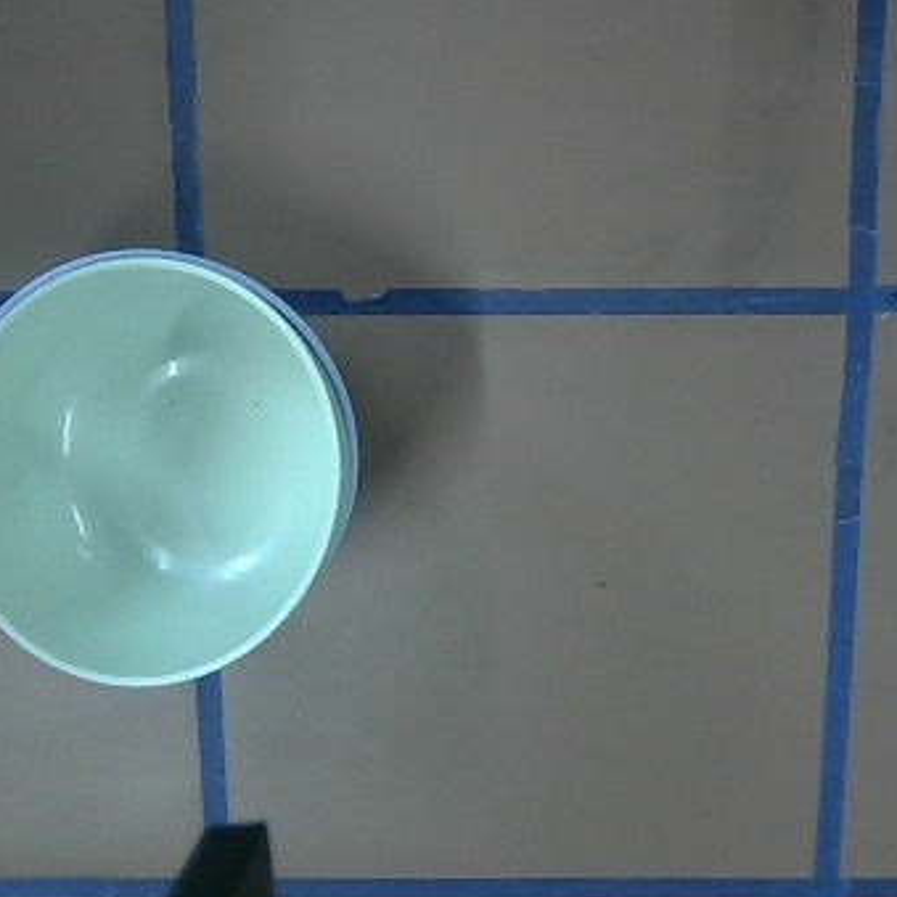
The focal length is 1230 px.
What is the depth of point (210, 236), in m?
0.445
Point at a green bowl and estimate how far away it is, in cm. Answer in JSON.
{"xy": [152, 453], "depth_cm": 44.9}
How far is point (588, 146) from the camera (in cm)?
43.6
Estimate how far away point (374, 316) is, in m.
0.450
